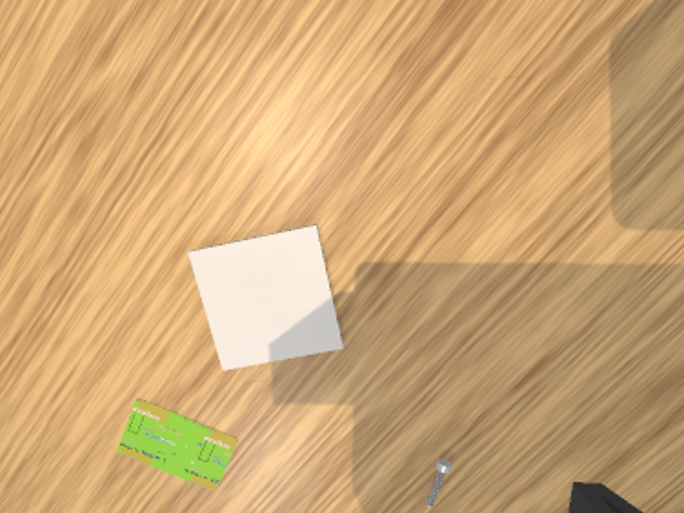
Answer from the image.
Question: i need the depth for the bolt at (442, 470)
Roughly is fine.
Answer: 400mm

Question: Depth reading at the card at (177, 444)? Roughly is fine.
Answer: 410mm

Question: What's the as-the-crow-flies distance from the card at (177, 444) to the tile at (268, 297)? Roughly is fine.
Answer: 148mm

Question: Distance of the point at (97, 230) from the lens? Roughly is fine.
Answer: 376mm

